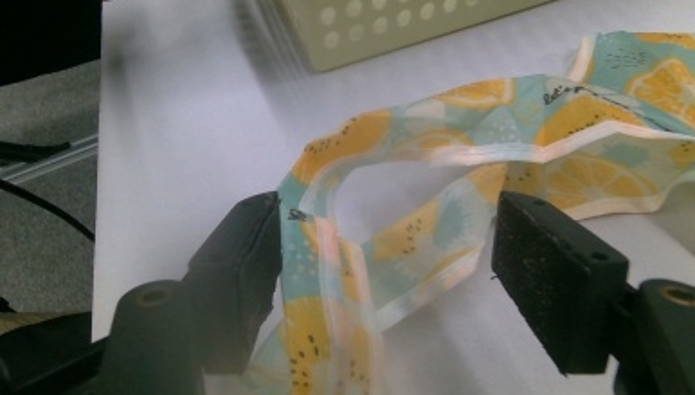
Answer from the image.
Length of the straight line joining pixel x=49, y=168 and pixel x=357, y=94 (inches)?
approximately 47.0 inches
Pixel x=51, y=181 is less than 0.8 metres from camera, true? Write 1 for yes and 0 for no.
0
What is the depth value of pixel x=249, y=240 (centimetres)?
approximately 8.0 centimetres
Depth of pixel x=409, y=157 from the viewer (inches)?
approximately 6.1 inches
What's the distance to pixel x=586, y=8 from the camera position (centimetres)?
approximately 24.7 centimetres
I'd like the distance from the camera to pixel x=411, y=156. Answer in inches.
approximately 6.1 inches
